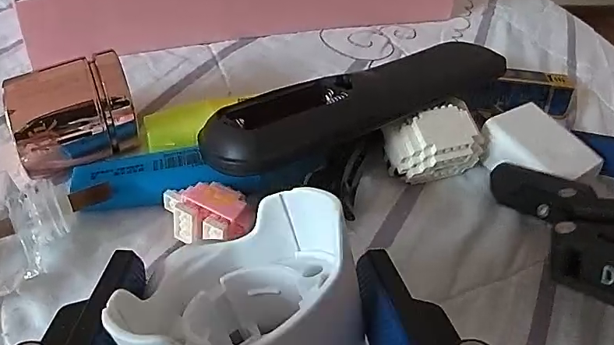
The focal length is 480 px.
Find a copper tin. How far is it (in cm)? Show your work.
Pixel: (68, 114)
Edges: (55, 64), (85, 162)
Apparent size = sqrt((85 - 55)^2 + (162 - 64)^2) = 102 px
True size: about 4.2 cm
Distance = focal length * true size / apparent size = 480 * 4.2 / 102 = 19.8 cm
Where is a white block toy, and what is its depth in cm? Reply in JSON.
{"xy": [523, 135], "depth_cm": 18.5}
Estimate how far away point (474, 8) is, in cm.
32.1
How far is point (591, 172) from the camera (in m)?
0.166
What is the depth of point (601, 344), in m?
0.122
